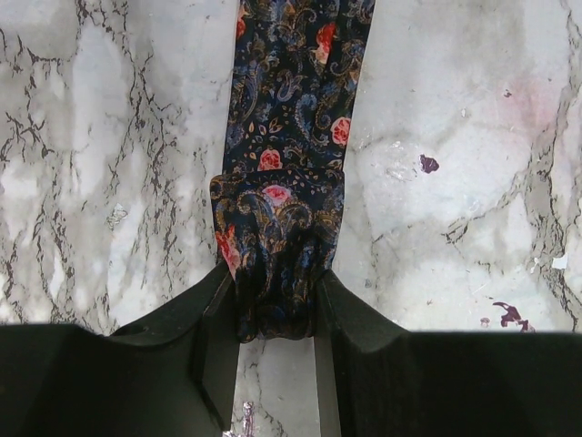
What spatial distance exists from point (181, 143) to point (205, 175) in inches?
0.70

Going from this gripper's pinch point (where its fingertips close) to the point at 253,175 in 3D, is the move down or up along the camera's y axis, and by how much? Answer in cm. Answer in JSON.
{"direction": "up", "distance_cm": 3.5}

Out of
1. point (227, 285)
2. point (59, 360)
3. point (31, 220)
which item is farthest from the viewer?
point (31, 220)

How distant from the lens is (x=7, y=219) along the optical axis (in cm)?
15.6

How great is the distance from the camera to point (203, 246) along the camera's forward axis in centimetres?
15.8

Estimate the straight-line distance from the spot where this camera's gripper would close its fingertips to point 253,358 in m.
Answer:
0.044

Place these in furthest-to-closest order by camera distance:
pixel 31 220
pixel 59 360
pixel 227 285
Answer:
pixel 31 220 → pixel 227 285 → pixel 59 360

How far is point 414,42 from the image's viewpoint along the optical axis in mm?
162

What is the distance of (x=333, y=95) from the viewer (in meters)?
0.152

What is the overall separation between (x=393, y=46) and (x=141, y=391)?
0.547 ft

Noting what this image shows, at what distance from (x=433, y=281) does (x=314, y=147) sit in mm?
81

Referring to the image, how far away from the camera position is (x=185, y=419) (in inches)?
2.59

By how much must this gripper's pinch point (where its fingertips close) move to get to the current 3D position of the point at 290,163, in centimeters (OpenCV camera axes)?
(0.5, -4.4, 0.0)

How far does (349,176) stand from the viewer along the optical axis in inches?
6.31

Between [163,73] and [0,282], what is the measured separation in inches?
4.62

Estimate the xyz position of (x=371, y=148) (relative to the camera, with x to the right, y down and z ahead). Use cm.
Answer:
(3.5, -3.3, 16.1)

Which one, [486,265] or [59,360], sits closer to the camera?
[59,360]

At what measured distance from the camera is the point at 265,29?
0.150 m

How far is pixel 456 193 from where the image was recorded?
0.530ft

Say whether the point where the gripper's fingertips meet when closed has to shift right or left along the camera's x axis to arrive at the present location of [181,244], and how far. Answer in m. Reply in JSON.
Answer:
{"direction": "left", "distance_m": 0.043}

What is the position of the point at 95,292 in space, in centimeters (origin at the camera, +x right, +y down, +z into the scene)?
(-8.8, 3.1, 15.7)

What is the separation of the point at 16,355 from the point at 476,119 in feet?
0.589

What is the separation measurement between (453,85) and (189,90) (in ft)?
0.393

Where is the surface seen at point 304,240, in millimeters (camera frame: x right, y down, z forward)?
(3, 6, 115)

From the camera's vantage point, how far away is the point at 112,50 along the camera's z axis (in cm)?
15.8

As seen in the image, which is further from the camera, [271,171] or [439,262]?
[439,262]

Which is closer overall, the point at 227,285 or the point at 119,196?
the point at 227,285
